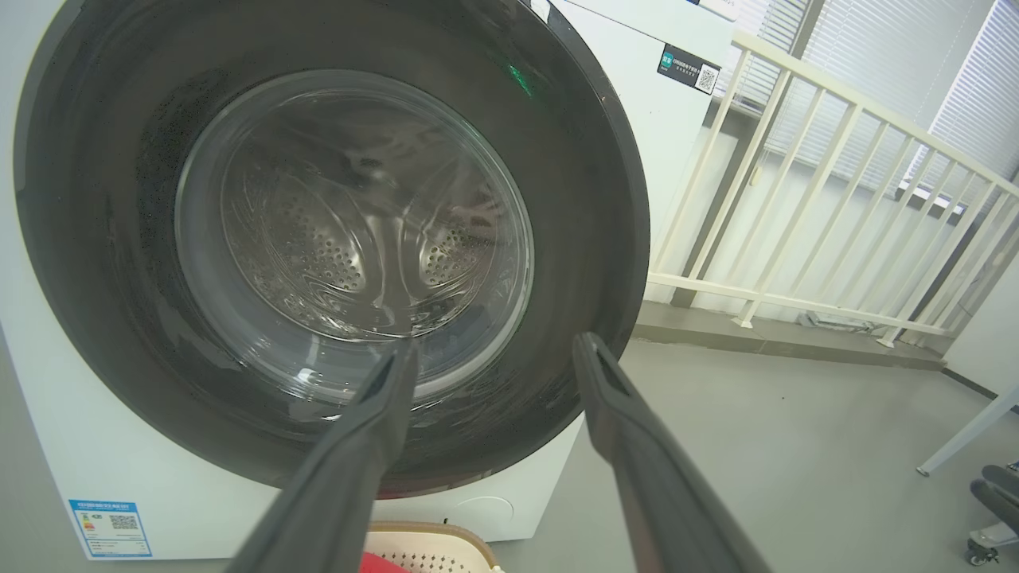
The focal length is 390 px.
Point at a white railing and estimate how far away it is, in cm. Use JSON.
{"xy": [882, 307], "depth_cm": 187.7}
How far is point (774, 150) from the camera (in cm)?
149.4
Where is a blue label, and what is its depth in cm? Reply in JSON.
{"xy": [107, 520], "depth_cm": 40.4}
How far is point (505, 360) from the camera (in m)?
0.410
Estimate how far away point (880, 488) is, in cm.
94.2
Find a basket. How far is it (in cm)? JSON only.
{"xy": [433, 547], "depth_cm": 46.5}
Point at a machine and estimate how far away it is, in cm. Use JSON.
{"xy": [316, 177], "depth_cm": 35.0}
